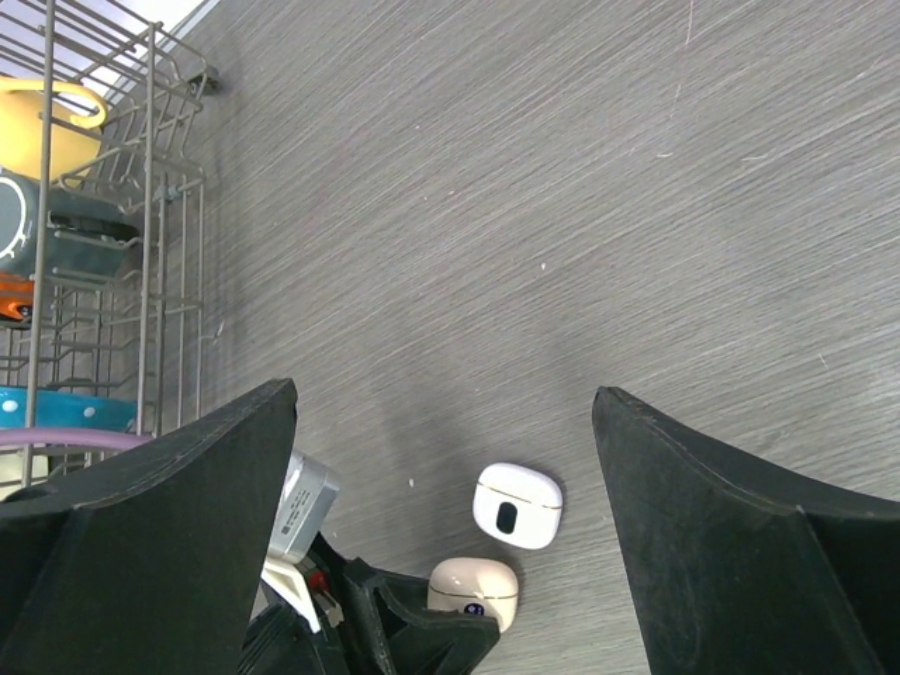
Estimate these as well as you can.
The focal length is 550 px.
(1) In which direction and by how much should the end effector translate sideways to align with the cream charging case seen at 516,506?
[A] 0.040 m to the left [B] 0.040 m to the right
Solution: B
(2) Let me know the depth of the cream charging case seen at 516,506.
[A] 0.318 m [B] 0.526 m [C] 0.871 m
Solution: A
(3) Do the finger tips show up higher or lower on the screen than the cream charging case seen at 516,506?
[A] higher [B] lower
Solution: A
